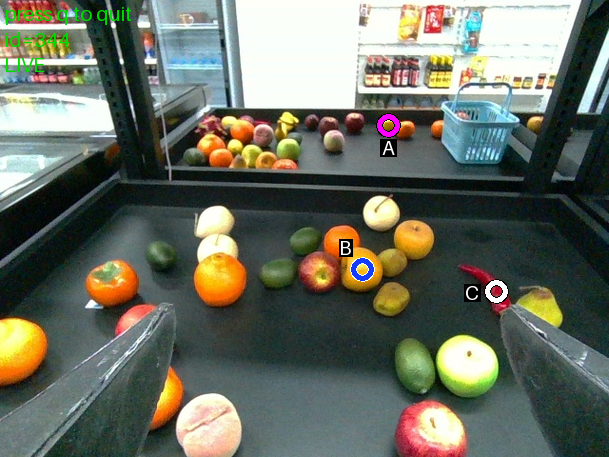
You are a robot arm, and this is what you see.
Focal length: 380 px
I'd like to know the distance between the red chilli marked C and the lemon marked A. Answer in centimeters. 126.8 centimeters.
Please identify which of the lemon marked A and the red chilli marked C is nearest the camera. The red chilli.
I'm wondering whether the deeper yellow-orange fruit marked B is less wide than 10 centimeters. Yes.
